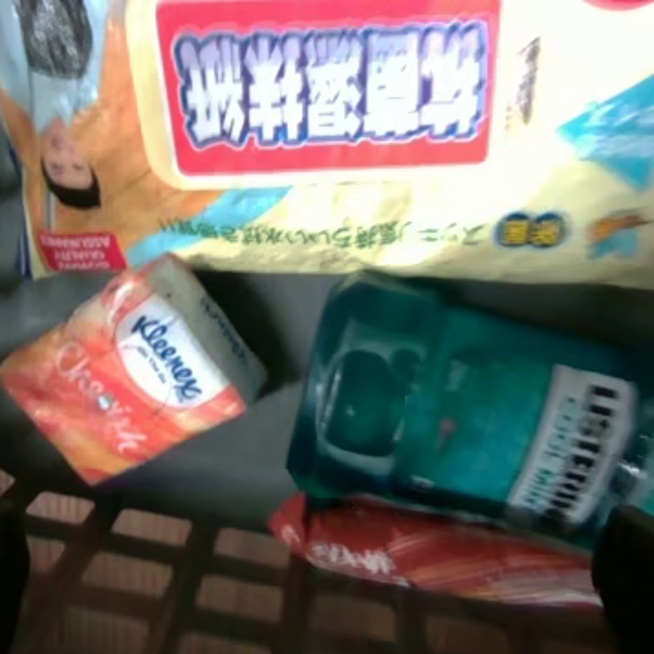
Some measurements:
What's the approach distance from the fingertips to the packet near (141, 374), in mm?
86
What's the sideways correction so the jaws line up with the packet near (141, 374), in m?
left 0.049
